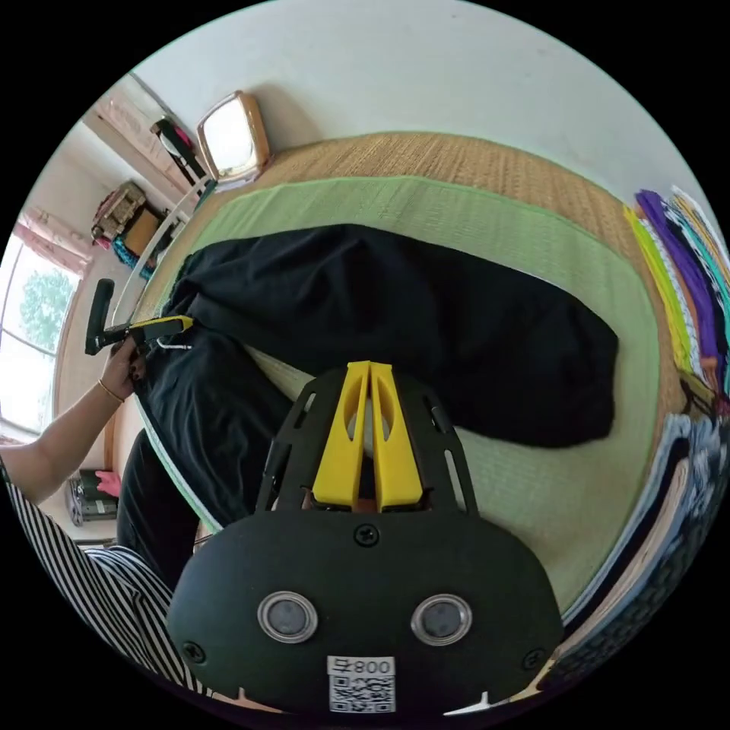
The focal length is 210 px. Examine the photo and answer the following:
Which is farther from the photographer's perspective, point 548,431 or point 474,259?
point 474,259

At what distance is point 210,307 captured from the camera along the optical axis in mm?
277

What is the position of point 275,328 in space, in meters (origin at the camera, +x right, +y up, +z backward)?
(-0.111, 0.052, -0.242)

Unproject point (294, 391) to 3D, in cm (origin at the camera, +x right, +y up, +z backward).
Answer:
(-7.9, -2.2, -22.5)

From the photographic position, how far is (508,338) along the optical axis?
174 mm

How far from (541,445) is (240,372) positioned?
340 mm

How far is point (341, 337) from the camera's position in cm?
21.7

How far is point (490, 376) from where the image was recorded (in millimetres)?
173

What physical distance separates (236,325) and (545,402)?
1.212 ft

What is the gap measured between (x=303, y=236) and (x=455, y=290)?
0.762 feet

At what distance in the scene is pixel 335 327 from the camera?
0.724 ft

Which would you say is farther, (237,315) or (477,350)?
(237,315)

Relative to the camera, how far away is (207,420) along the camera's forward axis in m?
0.236

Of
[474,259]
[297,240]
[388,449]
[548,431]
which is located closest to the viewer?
[388,449]

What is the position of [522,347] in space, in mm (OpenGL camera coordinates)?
(147, 22, -169)

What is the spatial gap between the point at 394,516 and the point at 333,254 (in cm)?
27.1

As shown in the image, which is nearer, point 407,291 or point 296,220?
point 407,291

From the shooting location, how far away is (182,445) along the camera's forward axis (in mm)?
242

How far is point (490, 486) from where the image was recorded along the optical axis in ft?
0.506

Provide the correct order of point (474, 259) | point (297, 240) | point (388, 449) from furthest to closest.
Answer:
point (297, 240), point (474, 259), point (388, 449)

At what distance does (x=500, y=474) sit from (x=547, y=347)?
0.418 ft

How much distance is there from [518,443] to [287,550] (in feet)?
0.642

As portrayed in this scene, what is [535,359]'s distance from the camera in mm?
163
